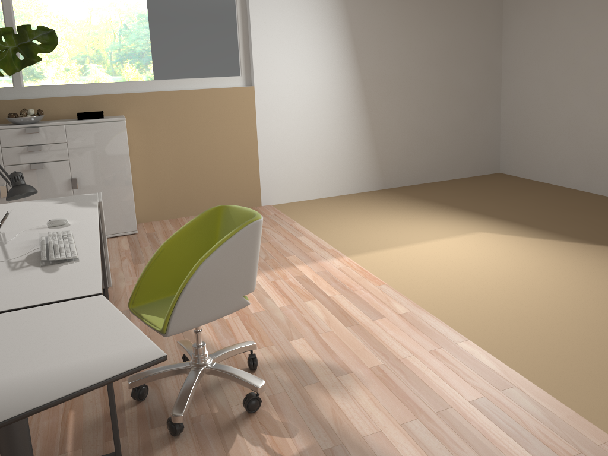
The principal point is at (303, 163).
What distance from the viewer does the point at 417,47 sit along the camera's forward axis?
20.3 ft

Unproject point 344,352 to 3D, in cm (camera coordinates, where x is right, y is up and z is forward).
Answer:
(20, -97, 267)

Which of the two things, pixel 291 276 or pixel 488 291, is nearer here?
pixel 488 291

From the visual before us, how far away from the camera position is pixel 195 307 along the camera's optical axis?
2105mm

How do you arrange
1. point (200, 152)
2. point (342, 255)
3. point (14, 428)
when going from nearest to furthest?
point (14, 428), point (342, 255), point (200, 152)

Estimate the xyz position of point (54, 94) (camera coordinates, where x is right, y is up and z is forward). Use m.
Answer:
(-2.34, 0.64, 4.89)

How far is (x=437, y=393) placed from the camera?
2300mm

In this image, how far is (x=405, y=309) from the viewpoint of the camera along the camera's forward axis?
10.2 ft

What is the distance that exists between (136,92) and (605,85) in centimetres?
473

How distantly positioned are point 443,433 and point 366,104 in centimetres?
435

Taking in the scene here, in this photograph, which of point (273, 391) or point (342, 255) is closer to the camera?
point (273, 391)

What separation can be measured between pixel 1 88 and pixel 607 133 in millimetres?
5921

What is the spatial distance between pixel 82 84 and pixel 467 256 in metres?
3.79

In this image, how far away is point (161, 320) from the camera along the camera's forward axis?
2134 millimetres

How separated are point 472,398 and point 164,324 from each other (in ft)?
4.42

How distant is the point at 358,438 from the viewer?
6.71 feet

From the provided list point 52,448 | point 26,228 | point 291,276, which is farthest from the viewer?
point 291,276

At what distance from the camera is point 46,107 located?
4800mm

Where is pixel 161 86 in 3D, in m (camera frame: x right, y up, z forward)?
(-1.43, 0.77, 5.24)

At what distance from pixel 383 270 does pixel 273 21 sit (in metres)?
2.98

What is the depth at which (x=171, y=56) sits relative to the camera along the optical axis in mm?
5258

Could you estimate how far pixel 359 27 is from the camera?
19.2 feet

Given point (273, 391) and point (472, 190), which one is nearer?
point (273, 391)
